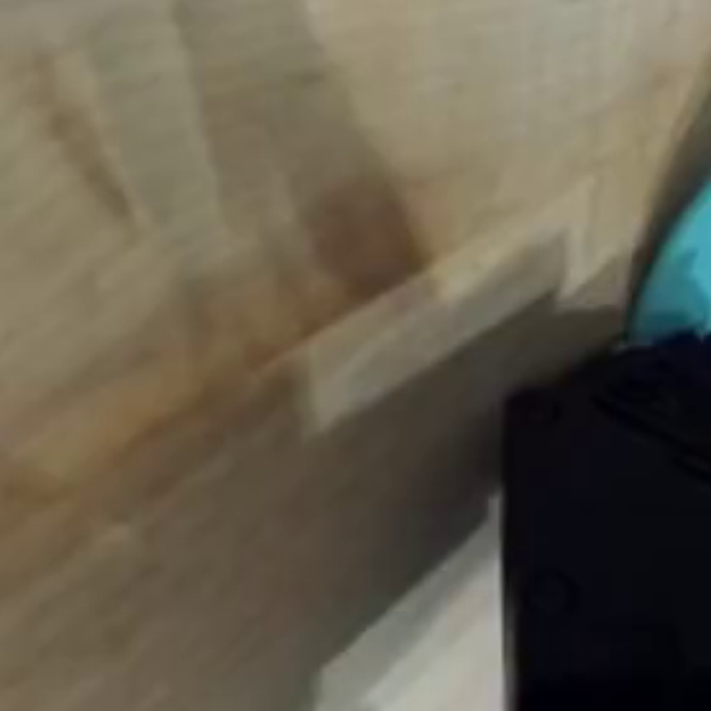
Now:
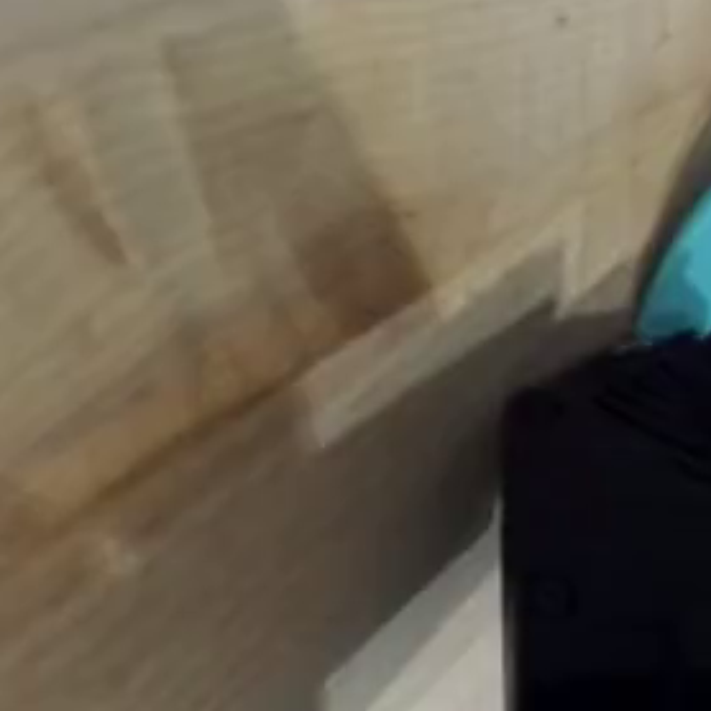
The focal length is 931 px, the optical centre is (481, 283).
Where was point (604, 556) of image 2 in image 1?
on the gripper
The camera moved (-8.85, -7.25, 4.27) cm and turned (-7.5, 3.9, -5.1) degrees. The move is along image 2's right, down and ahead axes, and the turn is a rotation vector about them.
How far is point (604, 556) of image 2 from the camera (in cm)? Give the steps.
In image 1: it moves with the camera, so can't triangulate
Depth by eye ≈ 13.2 cm
